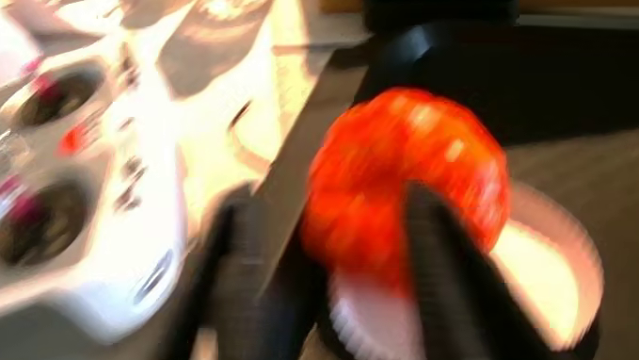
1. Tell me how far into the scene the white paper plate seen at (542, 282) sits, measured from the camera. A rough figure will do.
It's about 26 cm away.
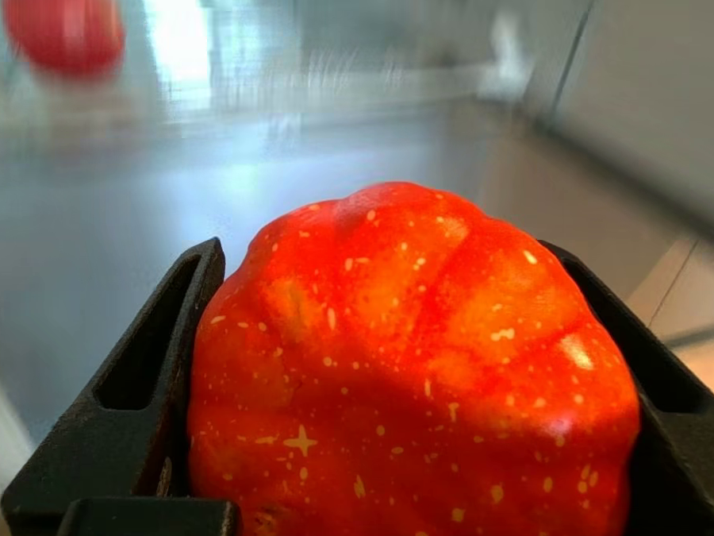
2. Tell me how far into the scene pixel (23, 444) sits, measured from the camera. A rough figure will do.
It's about 74 cm away.
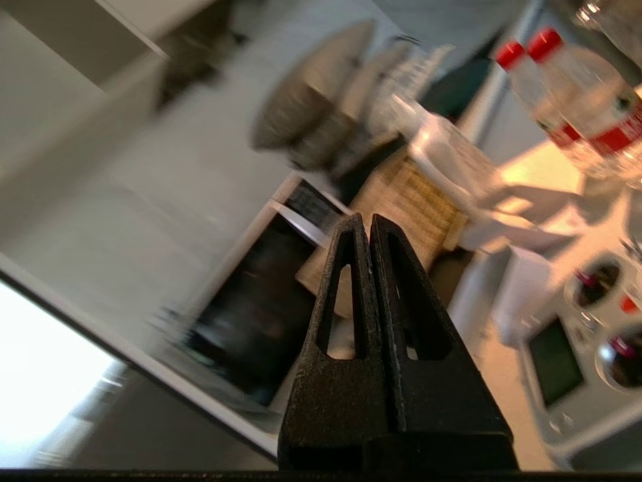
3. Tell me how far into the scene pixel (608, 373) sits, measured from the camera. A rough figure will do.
It's about 34 cm away.
